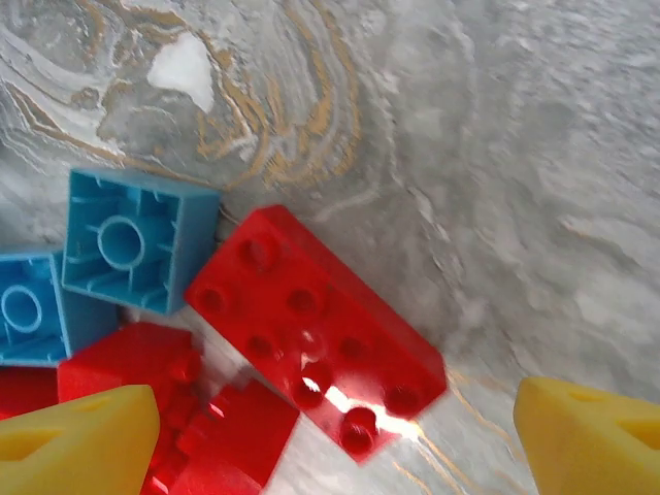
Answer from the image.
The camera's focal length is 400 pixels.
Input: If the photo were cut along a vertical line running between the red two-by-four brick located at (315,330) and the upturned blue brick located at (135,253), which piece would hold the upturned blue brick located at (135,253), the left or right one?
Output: left
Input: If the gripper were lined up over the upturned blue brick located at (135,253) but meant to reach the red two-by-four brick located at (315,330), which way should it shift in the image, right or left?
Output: right
